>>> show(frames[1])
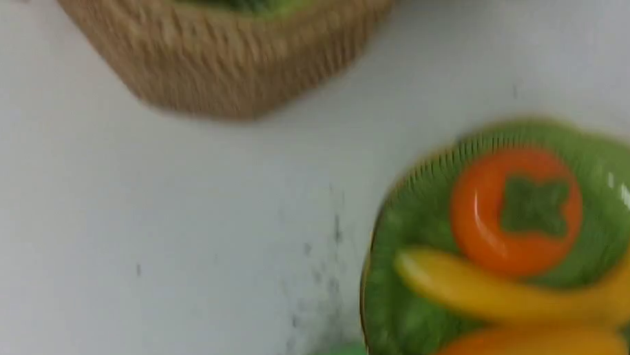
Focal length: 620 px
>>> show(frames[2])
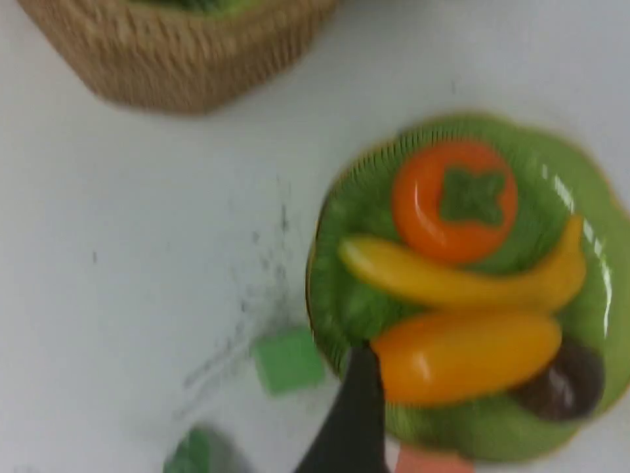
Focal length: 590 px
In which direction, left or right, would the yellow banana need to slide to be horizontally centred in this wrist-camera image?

Left.

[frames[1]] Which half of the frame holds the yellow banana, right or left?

Right.

